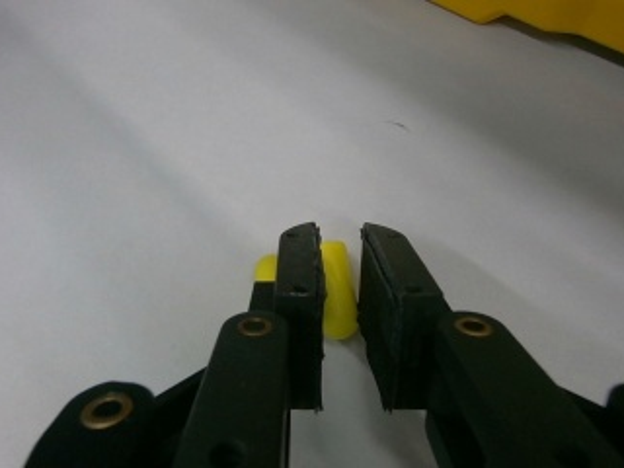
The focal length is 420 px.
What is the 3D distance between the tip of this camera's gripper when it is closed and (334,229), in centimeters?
1.4

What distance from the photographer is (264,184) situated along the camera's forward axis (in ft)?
0.436

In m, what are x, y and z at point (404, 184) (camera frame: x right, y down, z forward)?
(0.028, -0.015, 0.127)

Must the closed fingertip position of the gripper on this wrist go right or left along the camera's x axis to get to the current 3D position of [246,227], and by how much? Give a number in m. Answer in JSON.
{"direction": "left", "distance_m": 0.025}

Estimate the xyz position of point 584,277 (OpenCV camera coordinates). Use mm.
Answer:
(69, 11, 108)

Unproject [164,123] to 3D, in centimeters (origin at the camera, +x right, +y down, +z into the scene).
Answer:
(-5.3, -4.0, 15.1)

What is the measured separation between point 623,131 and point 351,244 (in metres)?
0.089

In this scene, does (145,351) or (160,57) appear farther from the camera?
(160,57)

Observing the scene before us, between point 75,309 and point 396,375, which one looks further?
point 75,309

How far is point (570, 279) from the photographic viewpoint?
108 millimetres

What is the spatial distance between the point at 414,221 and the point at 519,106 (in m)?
0.055

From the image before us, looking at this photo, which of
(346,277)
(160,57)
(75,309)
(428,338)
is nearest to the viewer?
(428,338)

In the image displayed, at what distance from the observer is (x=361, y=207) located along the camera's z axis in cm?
12.5

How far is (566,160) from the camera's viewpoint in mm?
125

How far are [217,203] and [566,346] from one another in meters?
0.101

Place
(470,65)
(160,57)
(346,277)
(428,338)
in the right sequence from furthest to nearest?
(160,57)
(470,65)
(346,277)
(428,338)

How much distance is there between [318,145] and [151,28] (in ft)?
0.331

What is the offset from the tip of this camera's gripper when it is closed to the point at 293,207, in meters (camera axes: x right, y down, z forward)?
(-0.012, -0.016, 0.015)

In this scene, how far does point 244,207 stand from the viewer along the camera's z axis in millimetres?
130

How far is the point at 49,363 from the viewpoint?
0.370 ft

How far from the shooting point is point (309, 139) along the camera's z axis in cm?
14.0

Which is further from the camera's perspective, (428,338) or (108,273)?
(108,273)

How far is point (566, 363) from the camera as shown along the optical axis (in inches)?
3.90

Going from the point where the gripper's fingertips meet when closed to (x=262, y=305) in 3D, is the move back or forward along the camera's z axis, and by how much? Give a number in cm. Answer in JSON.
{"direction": "back", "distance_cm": 3.0}

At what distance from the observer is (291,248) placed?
87 millimetres

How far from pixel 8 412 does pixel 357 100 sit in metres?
0.138

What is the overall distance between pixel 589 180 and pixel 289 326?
100 millimetres
